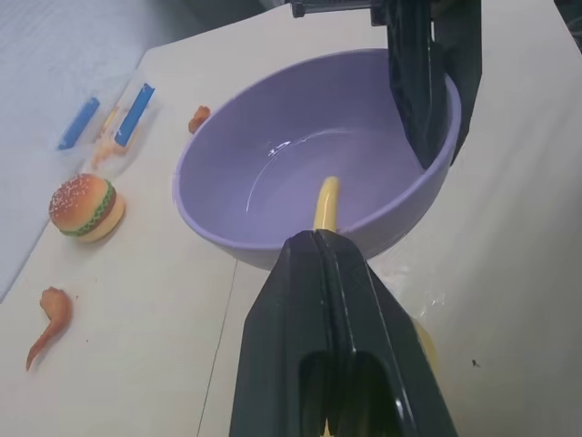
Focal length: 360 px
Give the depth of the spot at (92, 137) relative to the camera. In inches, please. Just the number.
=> 26.6
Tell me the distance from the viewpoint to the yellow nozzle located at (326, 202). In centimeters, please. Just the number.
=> 11.8
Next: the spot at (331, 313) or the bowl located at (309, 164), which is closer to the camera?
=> spot at (331, 313)
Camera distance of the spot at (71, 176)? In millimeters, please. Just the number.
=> 626
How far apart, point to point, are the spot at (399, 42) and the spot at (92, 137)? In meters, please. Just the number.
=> 0.692
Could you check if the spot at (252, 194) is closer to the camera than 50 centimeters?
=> yep
